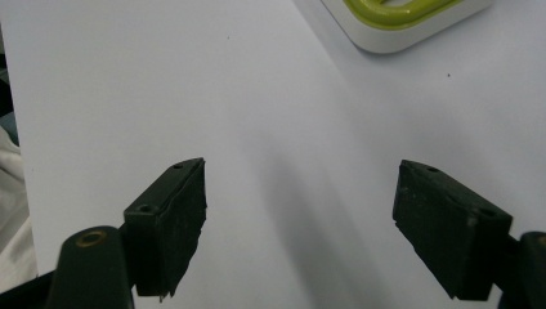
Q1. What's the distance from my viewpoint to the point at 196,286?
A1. 14.6 centimeters

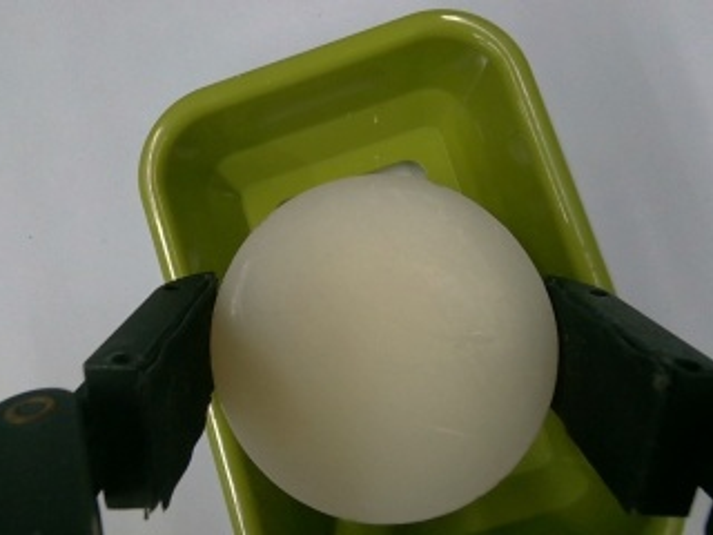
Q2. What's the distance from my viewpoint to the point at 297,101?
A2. 11.8 centimeters

